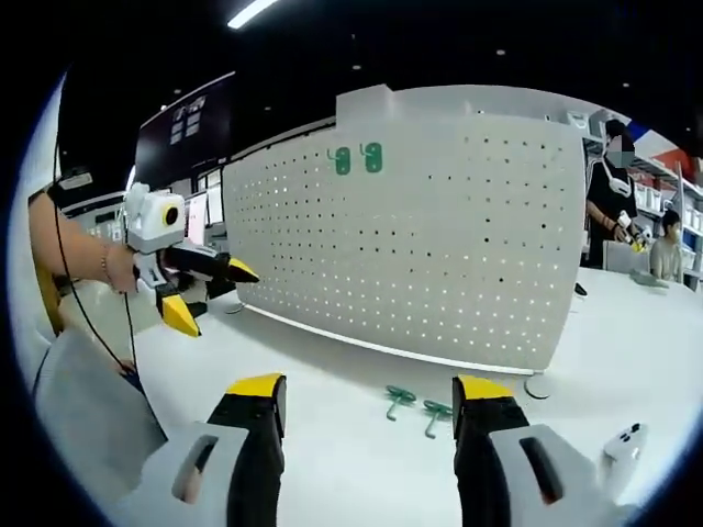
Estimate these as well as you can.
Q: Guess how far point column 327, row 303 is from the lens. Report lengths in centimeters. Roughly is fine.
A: Somewhere near 42 cm.
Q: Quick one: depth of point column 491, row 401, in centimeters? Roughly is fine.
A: 7 cm.
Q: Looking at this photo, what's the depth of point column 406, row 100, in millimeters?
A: The depth is 2318 mm.
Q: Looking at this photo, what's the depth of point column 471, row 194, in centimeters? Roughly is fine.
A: 26 cm or so.
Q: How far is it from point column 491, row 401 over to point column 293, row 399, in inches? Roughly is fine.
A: Approximately 11 in.
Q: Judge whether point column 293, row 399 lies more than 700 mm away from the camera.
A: no
